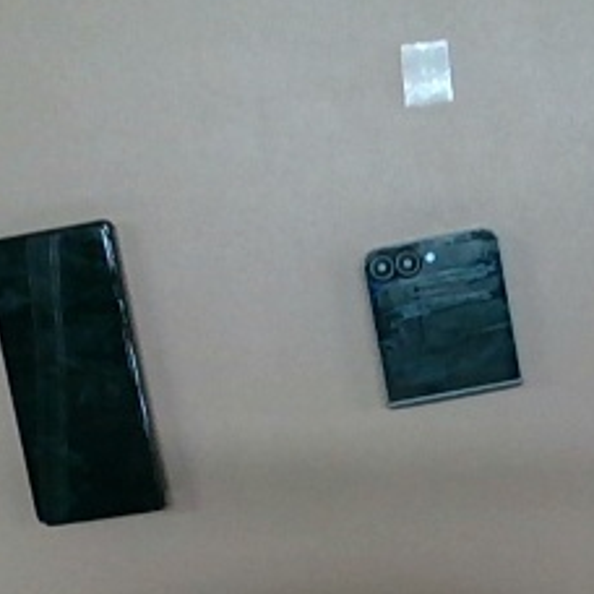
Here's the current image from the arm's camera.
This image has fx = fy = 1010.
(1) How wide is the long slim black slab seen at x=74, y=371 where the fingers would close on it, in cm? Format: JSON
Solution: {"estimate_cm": 7.1}
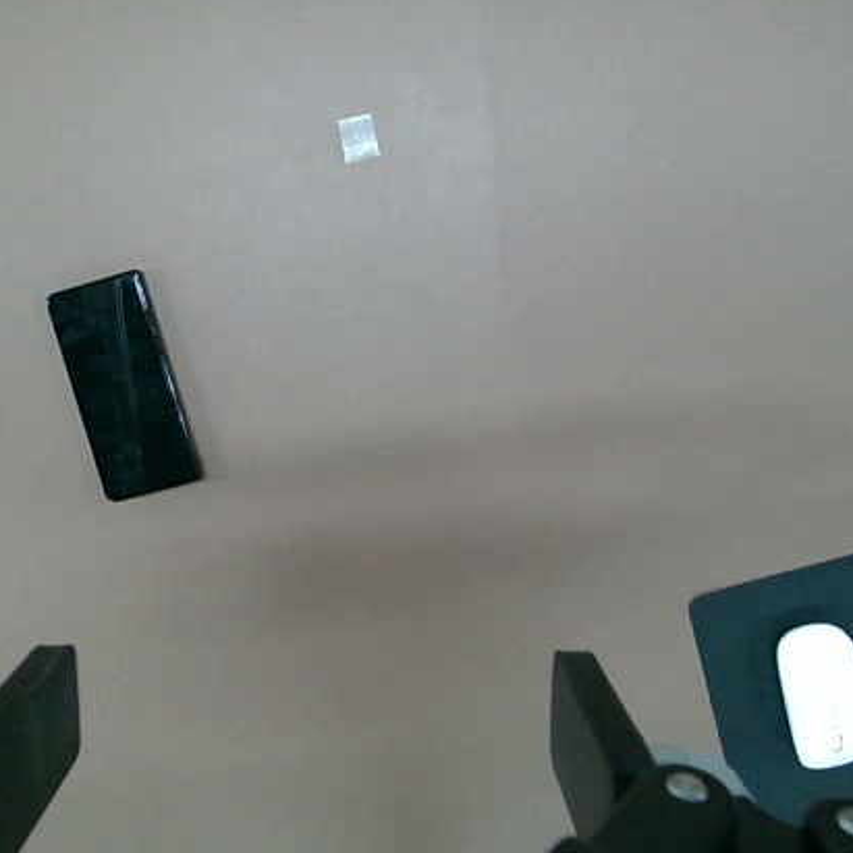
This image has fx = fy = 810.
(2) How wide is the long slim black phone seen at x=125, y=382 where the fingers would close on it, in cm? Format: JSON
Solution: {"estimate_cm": 7.3}
